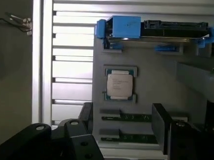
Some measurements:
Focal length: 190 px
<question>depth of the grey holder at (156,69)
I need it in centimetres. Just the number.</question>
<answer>33.1</answer>
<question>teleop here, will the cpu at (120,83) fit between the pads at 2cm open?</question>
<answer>no</answer>
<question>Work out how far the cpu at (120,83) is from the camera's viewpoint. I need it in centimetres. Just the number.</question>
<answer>32.1</answer>
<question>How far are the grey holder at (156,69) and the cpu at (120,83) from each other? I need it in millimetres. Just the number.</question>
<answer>67</answer>
